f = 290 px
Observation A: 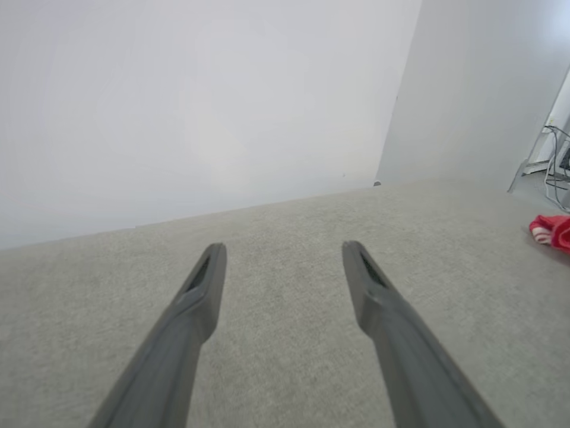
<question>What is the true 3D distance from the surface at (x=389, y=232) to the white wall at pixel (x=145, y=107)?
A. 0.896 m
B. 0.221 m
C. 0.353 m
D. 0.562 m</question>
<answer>C. 0.353 m</answer>
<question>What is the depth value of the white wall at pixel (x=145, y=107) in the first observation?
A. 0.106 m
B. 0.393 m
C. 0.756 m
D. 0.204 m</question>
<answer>B. 0.393 m</answer>
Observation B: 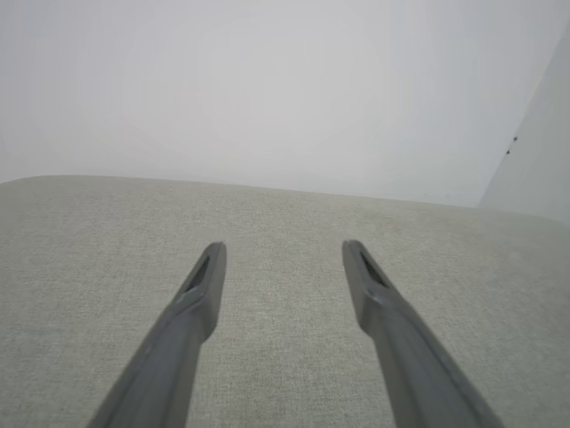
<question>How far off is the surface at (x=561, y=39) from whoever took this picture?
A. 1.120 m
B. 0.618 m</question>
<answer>B. 0.618 m</answer>
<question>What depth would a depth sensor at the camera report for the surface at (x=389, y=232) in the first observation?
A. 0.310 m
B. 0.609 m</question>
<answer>A. 0.310 m</answer>
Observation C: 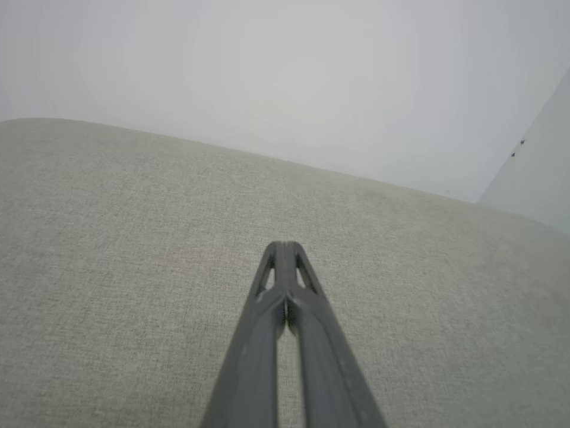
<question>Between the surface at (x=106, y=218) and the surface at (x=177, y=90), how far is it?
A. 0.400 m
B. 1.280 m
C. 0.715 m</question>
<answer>A. 0.400 m</answer>
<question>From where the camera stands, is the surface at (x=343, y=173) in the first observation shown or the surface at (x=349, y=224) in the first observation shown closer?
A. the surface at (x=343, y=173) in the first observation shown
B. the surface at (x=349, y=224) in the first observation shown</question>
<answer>B. the surface at (x=349, y=224) in the first observation shown</answer>
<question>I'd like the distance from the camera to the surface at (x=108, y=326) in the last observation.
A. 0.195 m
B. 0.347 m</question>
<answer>A. 0.195 m</answer>
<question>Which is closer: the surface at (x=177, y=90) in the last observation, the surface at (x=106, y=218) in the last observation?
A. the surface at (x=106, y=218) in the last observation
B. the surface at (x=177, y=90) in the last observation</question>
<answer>A. the surface at (x=106, y=218) in the last observation</answer>
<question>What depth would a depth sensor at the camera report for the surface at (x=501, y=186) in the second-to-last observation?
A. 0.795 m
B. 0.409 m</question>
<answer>A. 0.795 m</answer>
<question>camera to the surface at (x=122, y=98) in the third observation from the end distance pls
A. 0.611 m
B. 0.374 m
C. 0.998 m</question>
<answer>B. 0.374 m</answer>
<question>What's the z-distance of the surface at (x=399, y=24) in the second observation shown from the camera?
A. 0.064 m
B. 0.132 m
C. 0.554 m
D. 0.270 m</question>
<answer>C. 0.554 m</answer>
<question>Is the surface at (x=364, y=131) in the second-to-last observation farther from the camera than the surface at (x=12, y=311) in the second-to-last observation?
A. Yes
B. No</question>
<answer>A. Yes</answer>
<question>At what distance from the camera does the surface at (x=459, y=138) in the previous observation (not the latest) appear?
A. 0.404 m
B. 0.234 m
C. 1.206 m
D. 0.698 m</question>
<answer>D. 0.698 m</answer>
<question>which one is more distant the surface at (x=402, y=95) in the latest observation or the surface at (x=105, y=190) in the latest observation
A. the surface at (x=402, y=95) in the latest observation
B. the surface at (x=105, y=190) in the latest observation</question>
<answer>A. the surface at (x=402, y=95) in the latest observation</answer>
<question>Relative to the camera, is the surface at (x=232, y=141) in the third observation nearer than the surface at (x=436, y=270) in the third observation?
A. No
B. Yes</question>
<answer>A. No</answer>
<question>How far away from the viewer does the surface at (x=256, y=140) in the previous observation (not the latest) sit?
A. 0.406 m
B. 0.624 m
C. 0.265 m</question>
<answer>B. 0.624 m</answer>
